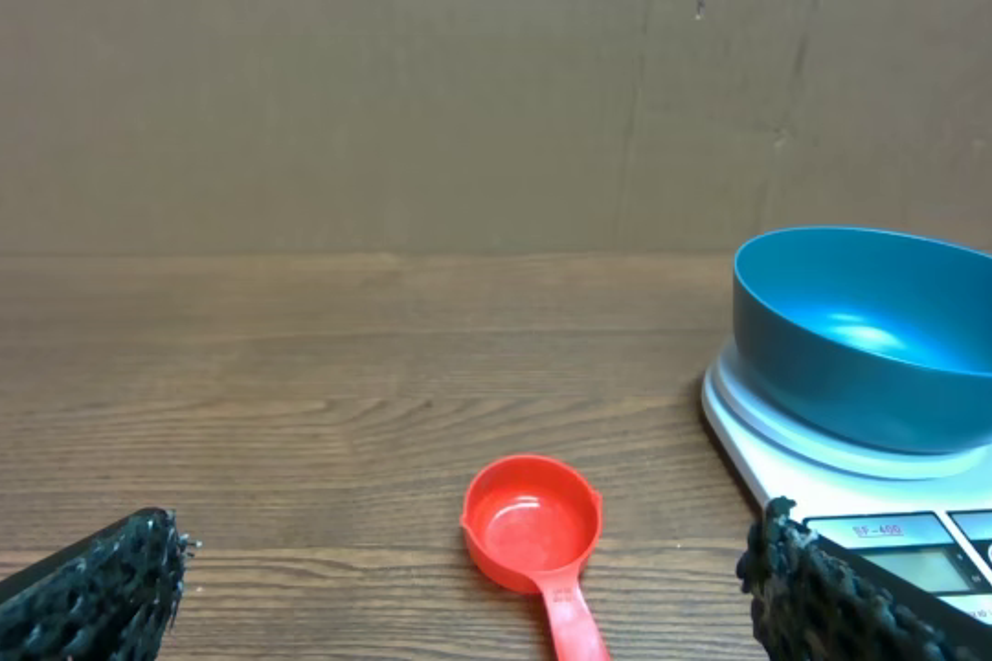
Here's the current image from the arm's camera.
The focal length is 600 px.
> Can you tell me the distance from the gripper's fingers to the blue bowl at pixel (897,327), in metres? Digits only.
0.400
> what sideways move puts the gripper in line with the scoop at pixel (533,504), in metres?
right: 0.032
> In the left-right direction, how far is the white scale at pixel (945,516) from the fingers, in metres?
right: 0.230
